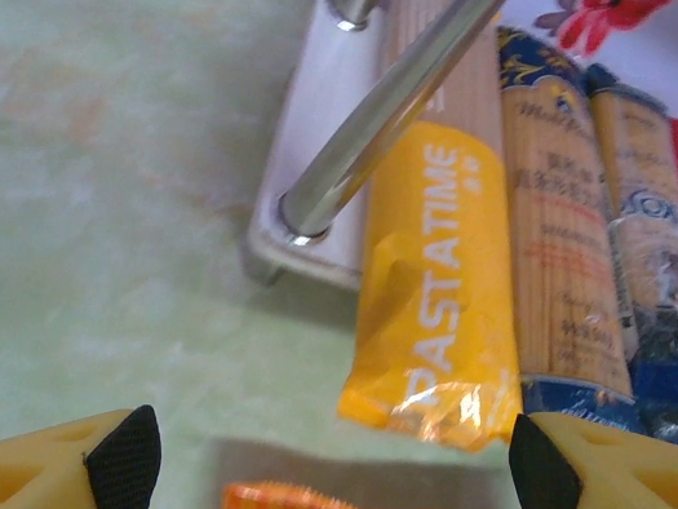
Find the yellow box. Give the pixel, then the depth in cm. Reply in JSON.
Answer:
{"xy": [441, 286], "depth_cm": 21.7}

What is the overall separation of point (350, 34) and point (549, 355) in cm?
21.6

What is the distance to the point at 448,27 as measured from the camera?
0.159 meters

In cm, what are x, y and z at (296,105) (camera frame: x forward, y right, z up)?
(26.9, -2.3, 7.9)

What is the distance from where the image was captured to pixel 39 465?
0.070 m

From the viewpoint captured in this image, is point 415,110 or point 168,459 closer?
point 415,110

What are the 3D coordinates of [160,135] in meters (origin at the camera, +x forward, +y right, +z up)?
(0.300, -0.107, 0.071)

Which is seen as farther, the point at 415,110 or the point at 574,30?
the point at 574,30

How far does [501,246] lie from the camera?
9.65 inches

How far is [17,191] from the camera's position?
0.250 metres

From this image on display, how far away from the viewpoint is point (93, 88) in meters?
0.292

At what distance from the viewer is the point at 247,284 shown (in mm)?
287

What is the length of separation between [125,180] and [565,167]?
257mm

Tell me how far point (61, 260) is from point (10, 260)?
0.021 meters

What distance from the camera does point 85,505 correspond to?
2.70 inches

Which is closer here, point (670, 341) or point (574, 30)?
point (670, 341)

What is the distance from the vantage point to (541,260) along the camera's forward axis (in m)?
0.267

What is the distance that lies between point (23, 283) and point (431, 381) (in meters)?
0.192
